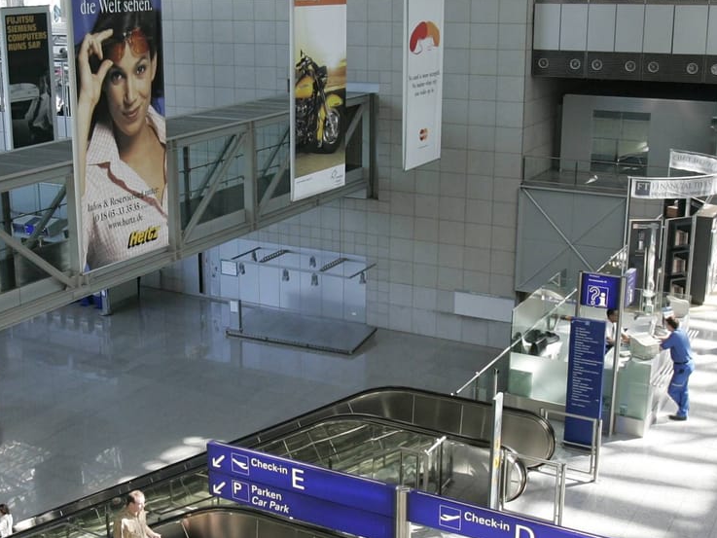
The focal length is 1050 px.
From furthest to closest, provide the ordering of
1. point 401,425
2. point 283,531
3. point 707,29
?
1. point 707,29
2. point 401,425
3. point 283,531

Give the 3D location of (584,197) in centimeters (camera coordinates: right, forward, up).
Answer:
(429, 2087, 139)

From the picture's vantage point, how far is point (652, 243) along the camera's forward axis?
16.6 meters

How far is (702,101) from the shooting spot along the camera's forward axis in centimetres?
2285

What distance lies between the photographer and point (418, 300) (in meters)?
23.6

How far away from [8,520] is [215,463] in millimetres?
5987

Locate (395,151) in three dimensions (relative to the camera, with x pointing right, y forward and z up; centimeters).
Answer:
(75, 2290, 256)

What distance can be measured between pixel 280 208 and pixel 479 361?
572 centimetres

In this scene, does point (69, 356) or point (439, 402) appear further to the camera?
point (69, 356)

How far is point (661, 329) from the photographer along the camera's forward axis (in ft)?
47.1

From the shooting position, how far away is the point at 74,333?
75.8ft

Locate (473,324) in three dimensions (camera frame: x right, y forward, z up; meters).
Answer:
(2.41, 23.05, -1.18)

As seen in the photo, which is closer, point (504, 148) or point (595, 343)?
point (595, 343)

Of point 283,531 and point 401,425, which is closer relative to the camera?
point 283,531

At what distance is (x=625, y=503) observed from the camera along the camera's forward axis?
11375 mm

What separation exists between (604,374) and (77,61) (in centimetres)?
715

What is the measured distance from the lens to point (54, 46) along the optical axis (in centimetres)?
3085

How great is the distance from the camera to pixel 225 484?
25.2 ft

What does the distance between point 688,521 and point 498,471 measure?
1.89m

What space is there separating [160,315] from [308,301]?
3558 mm

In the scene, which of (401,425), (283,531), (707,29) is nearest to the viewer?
(283,531)

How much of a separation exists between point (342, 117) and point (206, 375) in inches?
270

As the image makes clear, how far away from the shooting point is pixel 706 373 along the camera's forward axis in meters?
14.6
